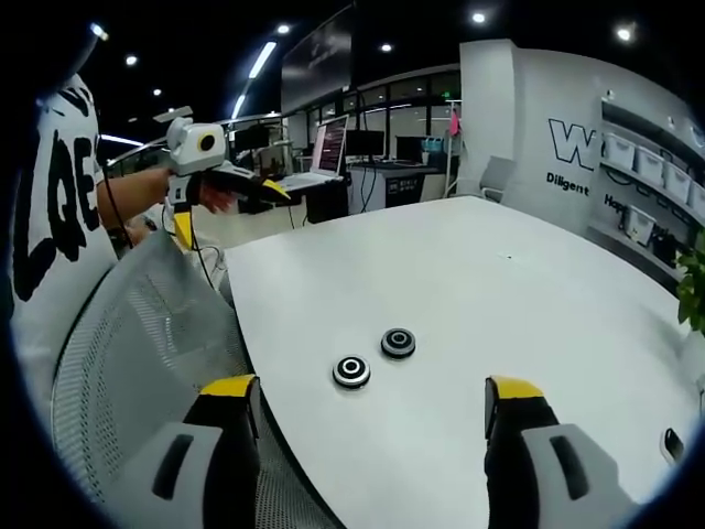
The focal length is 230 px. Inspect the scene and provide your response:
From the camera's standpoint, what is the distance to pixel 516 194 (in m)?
1.109

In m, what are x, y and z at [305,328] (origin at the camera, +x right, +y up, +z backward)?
(-0.082, -0.084, -0.325)

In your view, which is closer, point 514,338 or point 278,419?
point 278,419

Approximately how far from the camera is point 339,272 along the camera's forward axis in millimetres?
459

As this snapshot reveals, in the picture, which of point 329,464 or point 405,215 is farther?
point 405,215

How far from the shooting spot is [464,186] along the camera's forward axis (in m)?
2.329

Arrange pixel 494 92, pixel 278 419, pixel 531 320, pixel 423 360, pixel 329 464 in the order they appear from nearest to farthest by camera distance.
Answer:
pixel 329 464, pixel 278 419, pixel 423 360, pixel 531 320, pixel 494 92

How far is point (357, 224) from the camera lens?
0.696 meters

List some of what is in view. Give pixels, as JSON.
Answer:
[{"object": "grey mesh chair", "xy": [144, 332]}]

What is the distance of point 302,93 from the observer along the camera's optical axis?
68.7 centimetres

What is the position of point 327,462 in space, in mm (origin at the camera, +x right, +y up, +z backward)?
(-32, -179, -163)

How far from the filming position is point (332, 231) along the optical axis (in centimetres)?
65.2

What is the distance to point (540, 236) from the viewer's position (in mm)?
659

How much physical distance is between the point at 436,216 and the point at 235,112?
16.340ft

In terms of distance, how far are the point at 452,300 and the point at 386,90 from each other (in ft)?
14.582

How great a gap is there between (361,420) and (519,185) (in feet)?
4.683

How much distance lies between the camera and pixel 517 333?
0.969 feet

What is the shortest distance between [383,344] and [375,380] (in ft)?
0.157
